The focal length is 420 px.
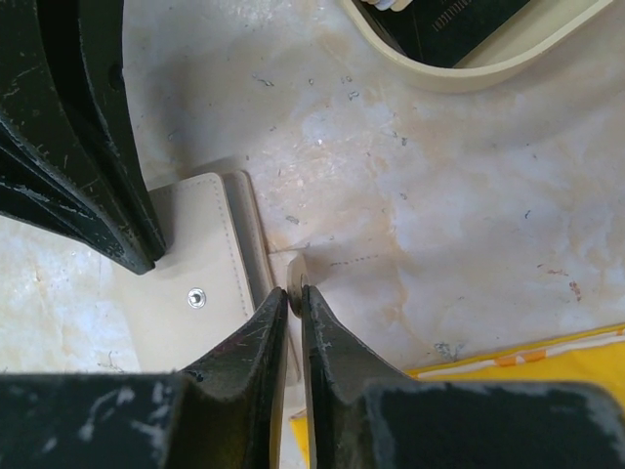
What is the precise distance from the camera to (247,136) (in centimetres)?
19.0

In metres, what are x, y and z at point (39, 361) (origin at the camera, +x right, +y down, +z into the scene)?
(-0.161, 0.075, 0.244)

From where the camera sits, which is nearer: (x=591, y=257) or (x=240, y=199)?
(x=591, y=257)

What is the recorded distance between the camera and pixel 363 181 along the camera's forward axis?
179 millimetres

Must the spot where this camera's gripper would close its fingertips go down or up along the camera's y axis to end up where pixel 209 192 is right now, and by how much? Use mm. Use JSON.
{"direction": "up", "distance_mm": 39}

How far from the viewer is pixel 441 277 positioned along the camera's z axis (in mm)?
177

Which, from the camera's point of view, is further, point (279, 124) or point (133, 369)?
point (133, 369)

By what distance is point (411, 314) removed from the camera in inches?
7.19

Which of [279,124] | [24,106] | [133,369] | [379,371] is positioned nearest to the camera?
[379,371]

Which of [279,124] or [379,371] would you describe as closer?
[379,371]

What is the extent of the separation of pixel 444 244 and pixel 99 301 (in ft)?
0.59

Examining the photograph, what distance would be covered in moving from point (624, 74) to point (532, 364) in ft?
0.37

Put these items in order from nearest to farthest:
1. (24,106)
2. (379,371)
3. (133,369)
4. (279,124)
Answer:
(379,371) < (24,106) < (279,124) < (133,369)

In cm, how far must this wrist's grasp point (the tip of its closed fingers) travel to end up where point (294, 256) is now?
4.4

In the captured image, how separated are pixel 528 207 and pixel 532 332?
0.05 meters

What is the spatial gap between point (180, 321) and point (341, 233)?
0.09 metres

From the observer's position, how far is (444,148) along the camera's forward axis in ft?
0.56

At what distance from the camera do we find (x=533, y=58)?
123 mm

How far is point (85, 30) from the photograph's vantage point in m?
0.12

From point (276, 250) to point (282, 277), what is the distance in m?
0.01

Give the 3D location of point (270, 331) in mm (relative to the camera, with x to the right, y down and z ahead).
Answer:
(-10, 23, 101)

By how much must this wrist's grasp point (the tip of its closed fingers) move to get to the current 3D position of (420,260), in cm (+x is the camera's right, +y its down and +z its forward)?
(5.2, -1.1, 3.0)

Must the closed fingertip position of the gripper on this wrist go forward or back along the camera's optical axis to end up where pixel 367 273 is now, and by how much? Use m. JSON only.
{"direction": "forward", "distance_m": 0.036}

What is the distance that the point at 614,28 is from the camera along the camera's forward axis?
0.488 feet

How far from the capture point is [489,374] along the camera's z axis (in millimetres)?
171

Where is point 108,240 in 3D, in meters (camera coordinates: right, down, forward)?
(-0.081, 0.003, 0.166)

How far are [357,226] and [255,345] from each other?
0.10 meters
